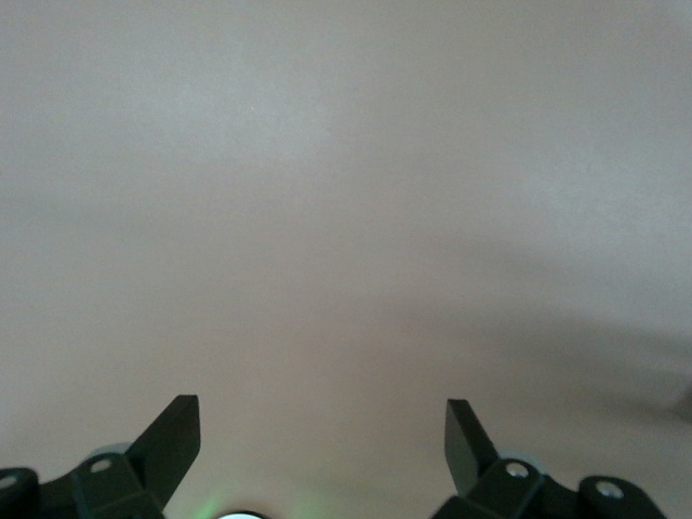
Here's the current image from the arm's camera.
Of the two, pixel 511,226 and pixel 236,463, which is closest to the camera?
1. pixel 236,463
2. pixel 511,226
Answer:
2
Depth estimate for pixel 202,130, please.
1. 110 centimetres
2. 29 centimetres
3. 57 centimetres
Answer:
3
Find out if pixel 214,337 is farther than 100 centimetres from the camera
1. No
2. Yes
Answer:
1
